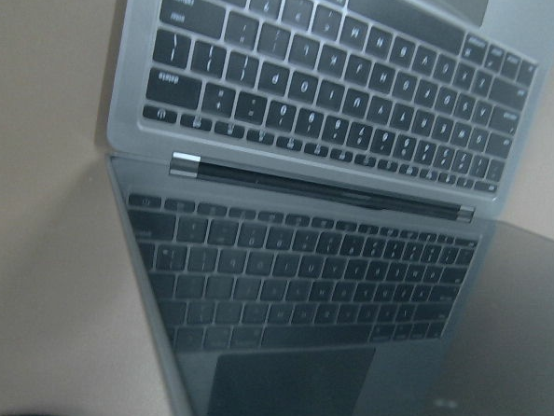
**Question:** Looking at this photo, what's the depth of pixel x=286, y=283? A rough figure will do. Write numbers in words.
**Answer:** Thirteen centimetres.

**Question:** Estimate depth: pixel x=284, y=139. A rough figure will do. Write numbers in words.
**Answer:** Twenty-five centimetres.

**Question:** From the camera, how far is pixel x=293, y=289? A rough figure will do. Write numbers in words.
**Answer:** Twelve centimetres.

